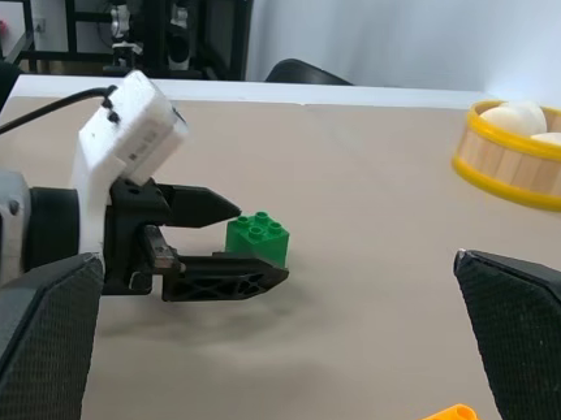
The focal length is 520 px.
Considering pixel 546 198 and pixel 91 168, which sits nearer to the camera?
pixel 91 168

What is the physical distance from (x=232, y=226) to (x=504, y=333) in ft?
0.824

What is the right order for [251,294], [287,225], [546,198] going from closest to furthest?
[251,294], [287,225], [546,198]

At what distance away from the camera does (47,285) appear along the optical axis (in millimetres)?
74

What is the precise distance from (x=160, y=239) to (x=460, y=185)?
0.399 m

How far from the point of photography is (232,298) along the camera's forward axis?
30.3 cm

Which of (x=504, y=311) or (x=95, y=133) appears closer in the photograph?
(x=504, y=311)

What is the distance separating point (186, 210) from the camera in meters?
0.331

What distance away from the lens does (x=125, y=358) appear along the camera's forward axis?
0.868 feet

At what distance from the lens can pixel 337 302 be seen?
13.40 inches

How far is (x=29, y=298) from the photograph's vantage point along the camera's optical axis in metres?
0.070

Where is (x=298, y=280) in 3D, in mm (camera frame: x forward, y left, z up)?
(355, -12, -48)

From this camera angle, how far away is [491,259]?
93mm

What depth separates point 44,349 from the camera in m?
0.069

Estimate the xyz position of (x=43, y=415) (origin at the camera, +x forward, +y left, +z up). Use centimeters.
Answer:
(6.7, 3.2, -2.8)

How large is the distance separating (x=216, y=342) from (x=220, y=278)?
0.119 feet

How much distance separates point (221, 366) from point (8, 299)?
0.214 meters

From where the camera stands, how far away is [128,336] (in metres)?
0.278

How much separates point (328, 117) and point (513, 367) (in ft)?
2.081

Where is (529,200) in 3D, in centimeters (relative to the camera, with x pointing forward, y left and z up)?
(54.2, -24.9, 0.9)

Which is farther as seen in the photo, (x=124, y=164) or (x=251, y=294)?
(x=251, y=294)

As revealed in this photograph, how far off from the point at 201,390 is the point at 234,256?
76mm

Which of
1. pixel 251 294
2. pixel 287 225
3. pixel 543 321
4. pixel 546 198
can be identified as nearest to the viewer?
pixel 543 321
